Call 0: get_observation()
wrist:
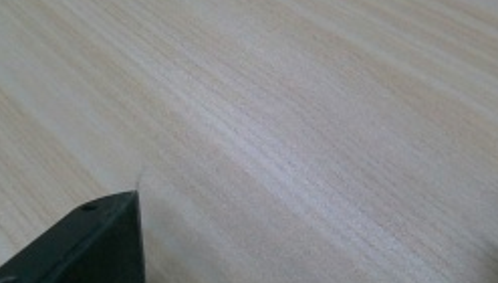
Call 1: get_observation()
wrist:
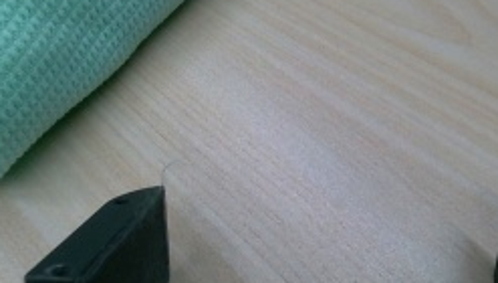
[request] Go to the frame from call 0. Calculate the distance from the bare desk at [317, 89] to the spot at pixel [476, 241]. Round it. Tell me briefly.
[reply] The distance is about 6 cm.
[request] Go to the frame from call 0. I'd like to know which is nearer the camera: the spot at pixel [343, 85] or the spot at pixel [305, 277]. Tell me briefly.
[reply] The spot at pixel [305, 277] is in front.
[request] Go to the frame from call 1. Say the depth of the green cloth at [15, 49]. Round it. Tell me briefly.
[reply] 11 cm or so.
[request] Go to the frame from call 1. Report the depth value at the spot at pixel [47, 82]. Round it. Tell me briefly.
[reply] About 12 cm.
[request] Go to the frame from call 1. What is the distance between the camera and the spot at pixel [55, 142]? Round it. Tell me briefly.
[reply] It's about 13 cm away.
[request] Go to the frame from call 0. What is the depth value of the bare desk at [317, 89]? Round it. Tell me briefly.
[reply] About 13 cm.
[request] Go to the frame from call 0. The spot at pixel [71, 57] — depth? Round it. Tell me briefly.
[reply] Somewhere near 14 cm.
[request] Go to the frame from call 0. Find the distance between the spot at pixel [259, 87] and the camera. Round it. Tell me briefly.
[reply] It's roughly 13 cm from the lens.
